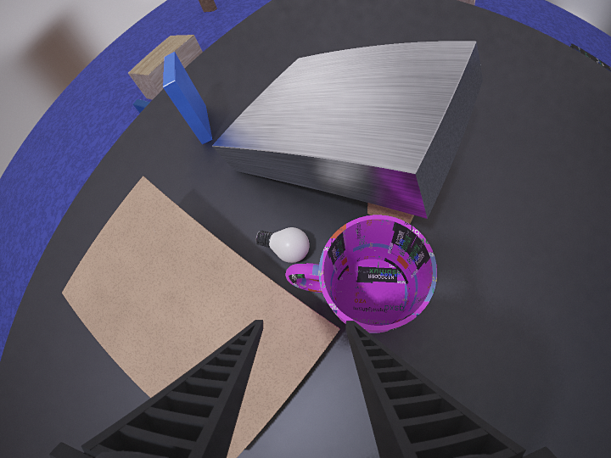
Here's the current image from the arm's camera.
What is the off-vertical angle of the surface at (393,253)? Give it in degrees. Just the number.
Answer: 2
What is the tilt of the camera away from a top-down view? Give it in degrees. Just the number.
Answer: 25
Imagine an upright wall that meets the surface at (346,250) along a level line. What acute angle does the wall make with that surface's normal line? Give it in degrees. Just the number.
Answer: 88
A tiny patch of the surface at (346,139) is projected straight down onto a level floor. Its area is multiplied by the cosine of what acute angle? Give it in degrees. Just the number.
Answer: 22
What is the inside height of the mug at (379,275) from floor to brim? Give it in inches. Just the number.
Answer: 3
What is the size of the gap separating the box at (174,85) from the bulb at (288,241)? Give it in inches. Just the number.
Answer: 6
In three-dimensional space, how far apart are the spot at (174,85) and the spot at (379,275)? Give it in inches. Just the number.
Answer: 11
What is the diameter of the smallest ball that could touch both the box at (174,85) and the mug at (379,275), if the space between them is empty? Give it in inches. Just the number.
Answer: 9
